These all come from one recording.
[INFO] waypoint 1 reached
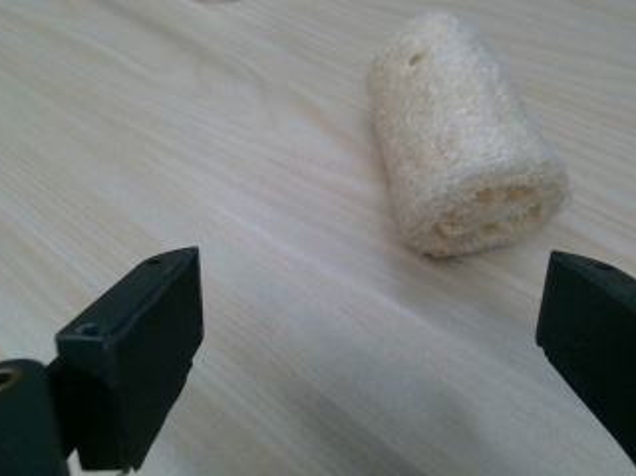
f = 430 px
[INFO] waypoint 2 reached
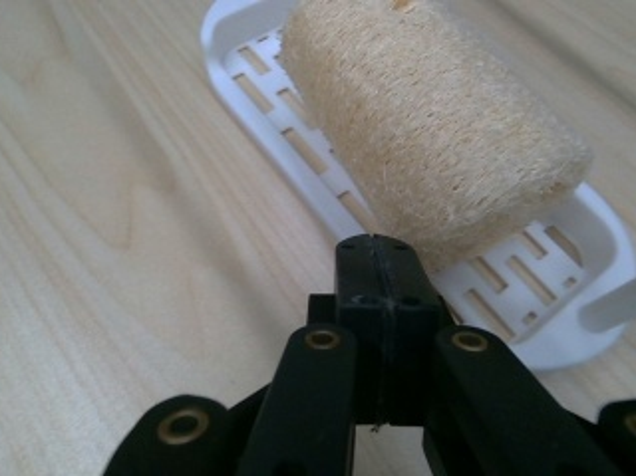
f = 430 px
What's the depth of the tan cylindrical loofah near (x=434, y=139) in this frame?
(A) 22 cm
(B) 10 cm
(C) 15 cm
(B)
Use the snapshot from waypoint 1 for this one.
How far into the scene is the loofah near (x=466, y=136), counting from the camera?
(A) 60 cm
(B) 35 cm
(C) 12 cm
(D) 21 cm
(C)
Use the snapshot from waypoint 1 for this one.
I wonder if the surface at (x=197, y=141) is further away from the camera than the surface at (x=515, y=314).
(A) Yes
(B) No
(A)
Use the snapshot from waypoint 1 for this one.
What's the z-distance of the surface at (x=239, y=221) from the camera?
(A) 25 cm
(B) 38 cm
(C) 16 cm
(C)
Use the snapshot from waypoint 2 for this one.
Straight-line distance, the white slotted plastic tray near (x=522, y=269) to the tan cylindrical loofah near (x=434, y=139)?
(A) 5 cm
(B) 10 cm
(A)
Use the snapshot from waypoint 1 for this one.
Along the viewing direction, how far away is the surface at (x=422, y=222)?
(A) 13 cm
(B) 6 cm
(A)
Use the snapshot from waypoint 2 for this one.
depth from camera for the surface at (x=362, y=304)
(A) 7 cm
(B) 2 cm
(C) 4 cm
(A)
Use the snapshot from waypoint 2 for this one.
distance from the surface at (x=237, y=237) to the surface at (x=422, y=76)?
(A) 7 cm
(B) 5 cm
(A)
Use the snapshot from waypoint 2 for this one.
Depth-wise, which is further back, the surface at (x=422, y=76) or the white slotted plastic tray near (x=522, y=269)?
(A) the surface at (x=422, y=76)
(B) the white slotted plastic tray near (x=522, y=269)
(B)
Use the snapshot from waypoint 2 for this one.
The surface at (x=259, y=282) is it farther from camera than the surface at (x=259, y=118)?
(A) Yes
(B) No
(B)
